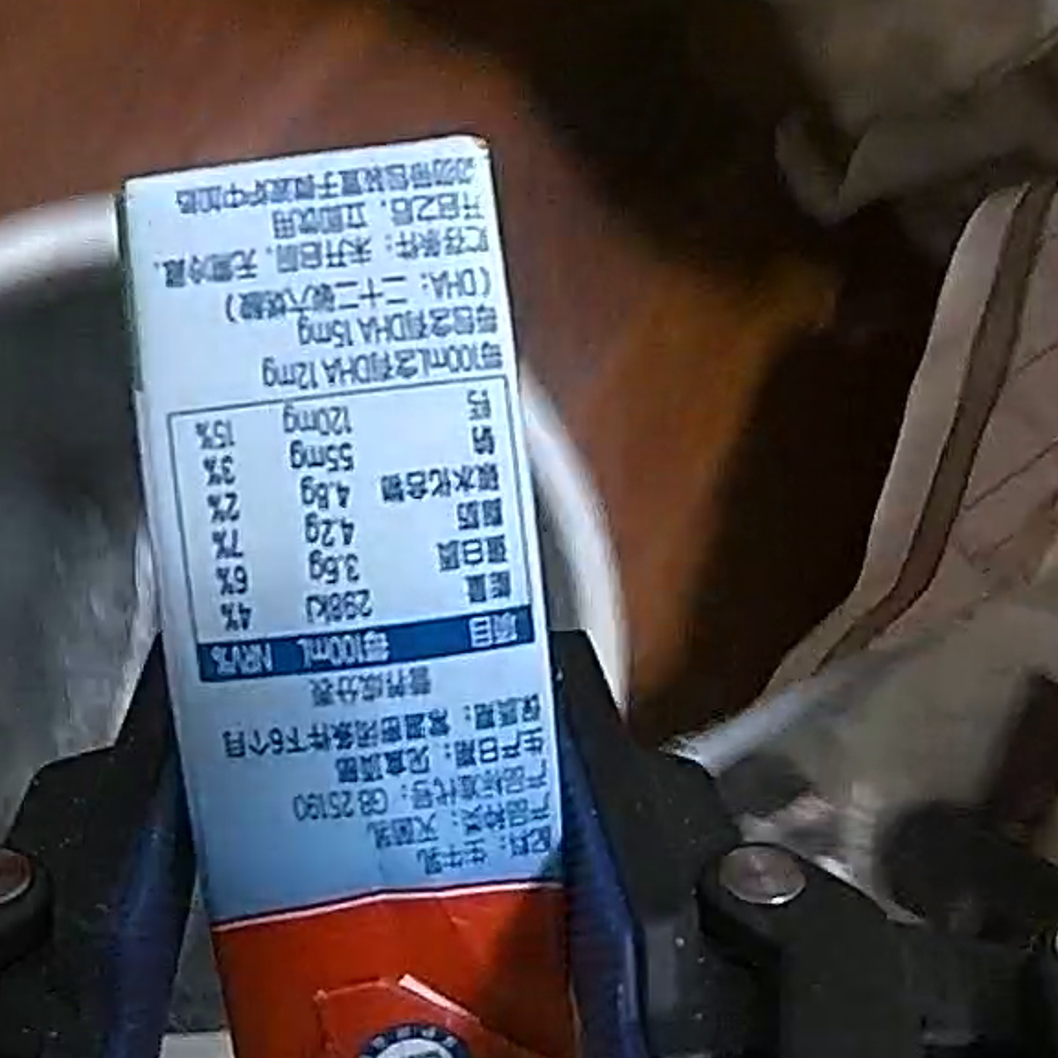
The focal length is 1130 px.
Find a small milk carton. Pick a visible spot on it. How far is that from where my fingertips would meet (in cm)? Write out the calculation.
Where the fingertips would meet: pixel (364, 657), depth ≈ 13.1 cm
Small milk carton: pixel (321, 310), depth ≈ 9.2 cm
Ahead = object depth − fingertip depth = 9.2 − 13.1 = -3.9 cm
Right of the fingertips ≈ -0.3 cm
Down from the fingertips ≈ -3.9 cm
Straight-line distance = √(ahead² + right² + down²) = √((-3.9)² + (-0.3)² + (-3.9)²) = 5.5 cm
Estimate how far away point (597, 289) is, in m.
0.64
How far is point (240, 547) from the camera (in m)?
0.09
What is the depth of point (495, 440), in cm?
9.3
